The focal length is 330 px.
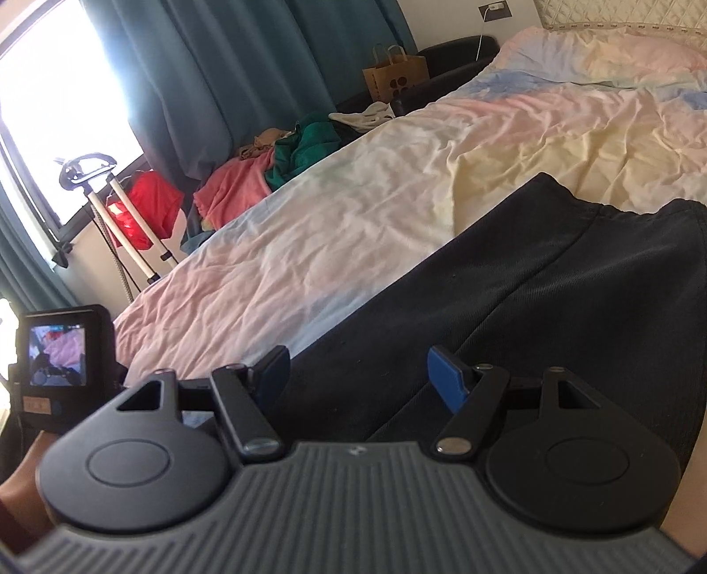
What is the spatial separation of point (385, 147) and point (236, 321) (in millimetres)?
424

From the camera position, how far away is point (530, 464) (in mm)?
49

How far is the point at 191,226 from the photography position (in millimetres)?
1309

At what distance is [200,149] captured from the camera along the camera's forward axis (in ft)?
4.35

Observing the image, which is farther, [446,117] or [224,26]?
[224,26]

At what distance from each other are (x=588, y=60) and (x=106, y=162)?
1.60 metres

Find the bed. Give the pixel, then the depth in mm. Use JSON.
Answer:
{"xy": [309, 247], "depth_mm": 416}

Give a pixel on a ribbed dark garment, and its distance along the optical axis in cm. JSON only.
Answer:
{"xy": [553, 292], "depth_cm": 19.5}

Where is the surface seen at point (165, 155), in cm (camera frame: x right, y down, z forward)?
(-89.7, -55.8, 125.1)

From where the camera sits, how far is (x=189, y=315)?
417 mm

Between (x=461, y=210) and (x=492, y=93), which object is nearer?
(x=461, y=210)

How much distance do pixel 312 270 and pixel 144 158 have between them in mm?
1471

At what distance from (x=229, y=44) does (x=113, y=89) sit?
0.63 m

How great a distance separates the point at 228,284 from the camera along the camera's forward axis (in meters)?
0.43

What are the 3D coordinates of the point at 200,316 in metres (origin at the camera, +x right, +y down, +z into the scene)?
(-0.214, 0.054, 0.405)

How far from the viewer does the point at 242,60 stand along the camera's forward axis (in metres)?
1.28

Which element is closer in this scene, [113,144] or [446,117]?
[446,117]

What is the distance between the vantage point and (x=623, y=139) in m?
0.33

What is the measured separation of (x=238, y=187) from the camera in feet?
4.05
